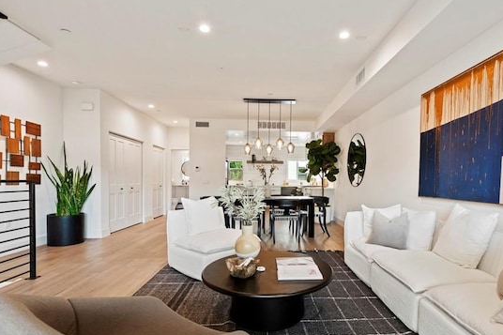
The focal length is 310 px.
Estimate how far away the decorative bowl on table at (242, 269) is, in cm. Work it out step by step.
Endpoints: (226, 263), (259, 265)
True size ~ 26.8 cm
Size in pixels = sqrt((259 - 226)**2 + (265 - 263)**2) = 33 px
Depth = focal length * true size / size in pixels = 310 * 26.8 / 33 = 251.8 cm
